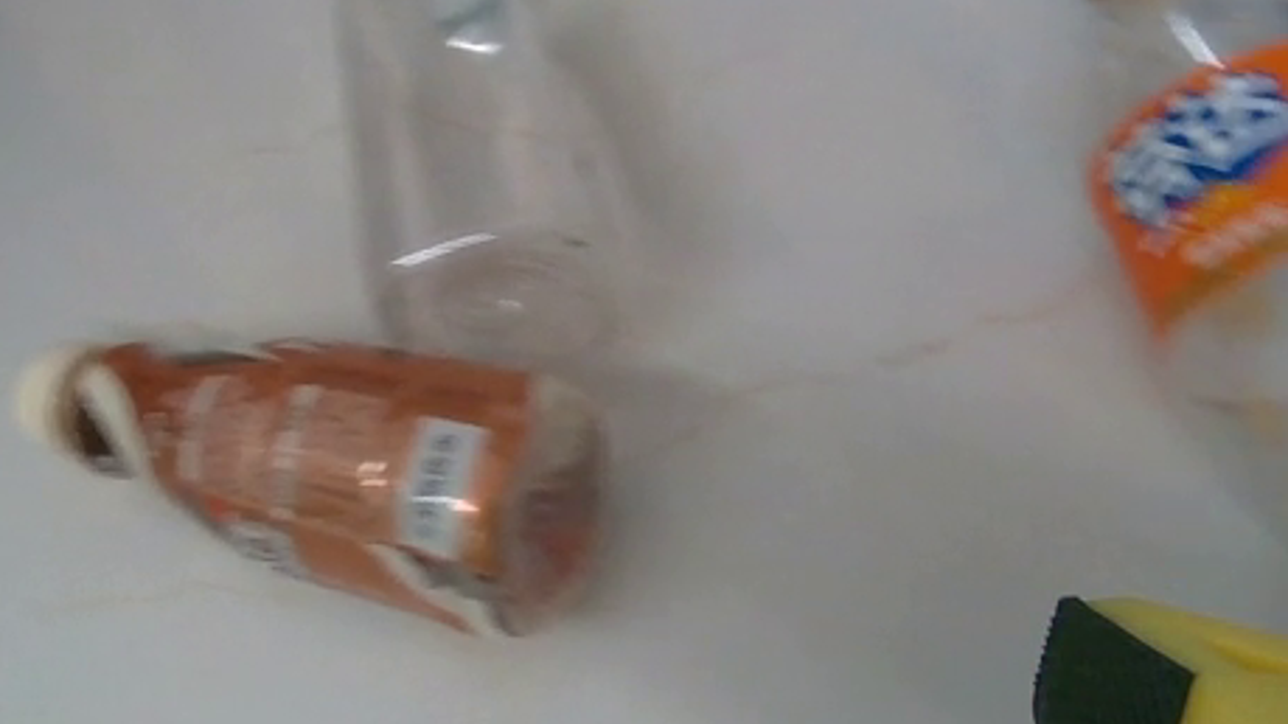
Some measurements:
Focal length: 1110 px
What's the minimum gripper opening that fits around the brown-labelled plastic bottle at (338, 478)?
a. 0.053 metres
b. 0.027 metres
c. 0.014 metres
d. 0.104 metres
a
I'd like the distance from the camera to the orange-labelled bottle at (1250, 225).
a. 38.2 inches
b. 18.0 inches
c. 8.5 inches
c
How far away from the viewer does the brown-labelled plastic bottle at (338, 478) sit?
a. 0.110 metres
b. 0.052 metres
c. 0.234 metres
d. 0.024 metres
c
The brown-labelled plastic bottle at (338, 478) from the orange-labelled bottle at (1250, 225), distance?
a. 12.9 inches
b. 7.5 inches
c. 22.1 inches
b
